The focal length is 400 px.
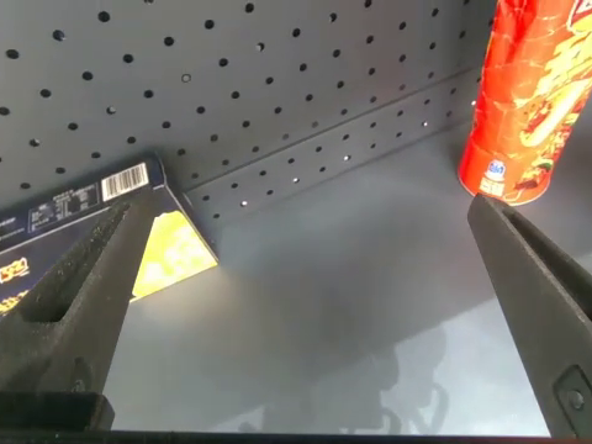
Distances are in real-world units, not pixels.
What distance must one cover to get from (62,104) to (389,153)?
26.3 cm

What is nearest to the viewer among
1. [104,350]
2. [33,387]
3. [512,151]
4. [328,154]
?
[33,387]

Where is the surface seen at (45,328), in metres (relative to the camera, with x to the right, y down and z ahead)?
(-0.046, 0.020, 0.073)

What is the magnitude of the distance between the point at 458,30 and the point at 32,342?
12.95 inches

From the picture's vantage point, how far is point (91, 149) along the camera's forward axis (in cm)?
25.6

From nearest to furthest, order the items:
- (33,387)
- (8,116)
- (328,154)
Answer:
(33,387) → (8,116) → (328,154)

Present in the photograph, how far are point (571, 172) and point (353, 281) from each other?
199mm

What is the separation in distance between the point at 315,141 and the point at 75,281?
261 millimetres

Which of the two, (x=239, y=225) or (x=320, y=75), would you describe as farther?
(x=239, y=225)

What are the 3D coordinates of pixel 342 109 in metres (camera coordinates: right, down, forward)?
(0.035, -0.086, 0.316)

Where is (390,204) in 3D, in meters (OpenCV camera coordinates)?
(0.078, -0.014, 0.344)

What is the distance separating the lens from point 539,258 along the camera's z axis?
0.09 m

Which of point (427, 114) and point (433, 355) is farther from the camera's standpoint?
point (427, 114)

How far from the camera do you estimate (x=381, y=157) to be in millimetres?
376

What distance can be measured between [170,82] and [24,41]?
76mm

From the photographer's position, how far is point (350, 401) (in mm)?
255

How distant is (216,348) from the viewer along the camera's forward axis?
0.29 metres

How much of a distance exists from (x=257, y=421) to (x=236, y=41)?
0.23 metres

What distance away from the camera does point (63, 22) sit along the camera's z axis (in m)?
0.20

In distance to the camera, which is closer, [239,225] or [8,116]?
[8,116]

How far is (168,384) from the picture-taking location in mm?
281

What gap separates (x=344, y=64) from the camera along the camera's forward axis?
287mm

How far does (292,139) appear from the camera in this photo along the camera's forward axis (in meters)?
0.32
